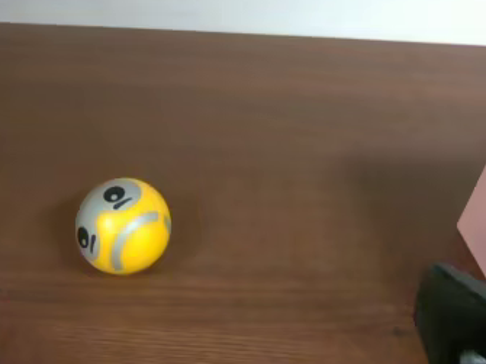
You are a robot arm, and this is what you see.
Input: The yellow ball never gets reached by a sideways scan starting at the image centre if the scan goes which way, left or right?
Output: right
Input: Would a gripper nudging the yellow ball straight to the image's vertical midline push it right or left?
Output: right
